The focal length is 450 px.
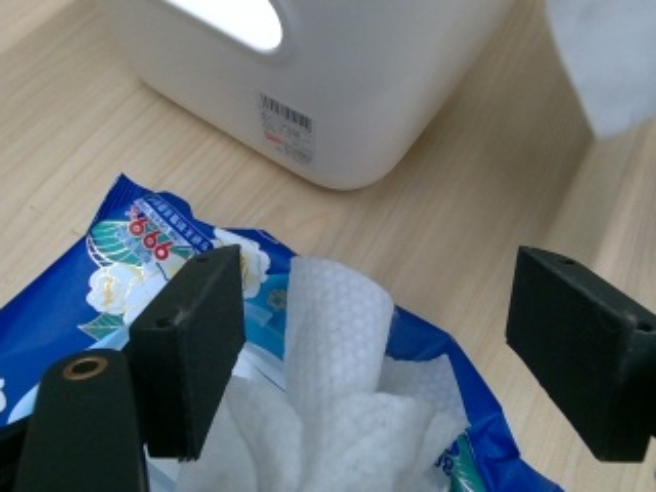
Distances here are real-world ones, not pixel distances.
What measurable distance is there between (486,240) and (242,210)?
0.420 ft

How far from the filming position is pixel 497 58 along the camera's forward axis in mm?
285

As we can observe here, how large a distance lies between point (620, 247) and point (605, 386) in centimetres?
20.0

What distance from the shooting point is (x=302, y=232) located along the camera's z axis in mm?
227

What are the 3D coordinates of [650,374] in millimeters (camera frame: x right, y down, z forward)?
(50, 20, 66)

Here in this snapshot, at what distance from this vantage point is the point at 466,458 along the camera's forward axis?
5.47 inches

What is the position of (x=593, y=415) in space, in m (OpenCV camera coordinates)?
(0.044, 0.028, 0.073)

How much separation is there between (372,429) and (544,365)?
37mm

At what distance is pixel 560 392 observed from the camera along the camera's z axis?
0.082 metres

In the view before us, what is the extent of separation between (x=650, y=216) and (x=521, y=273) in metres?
0.203

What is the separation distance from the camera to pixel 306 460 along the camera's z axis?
9.1 centimetres

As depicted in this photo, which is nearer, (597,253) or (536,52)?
(597,253)

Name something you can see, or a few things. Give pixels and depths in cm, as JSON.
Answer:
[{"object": "wipes pack", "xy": [140, 267], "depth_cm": 16.1}, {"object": "white wipe", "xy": [335, 339], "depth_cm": 12.6}, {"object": "white bin", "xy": [386, 93], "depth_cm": 16.3}]

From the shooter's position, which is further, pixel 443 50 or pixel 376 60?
pixel 443 50

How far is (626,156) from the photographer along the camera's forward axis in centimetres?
25.9

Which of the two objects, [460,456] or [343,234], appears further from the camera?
[343,234]

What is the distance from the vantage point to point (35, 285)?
15.2 centimetres

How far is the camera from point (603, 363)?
0.231ft
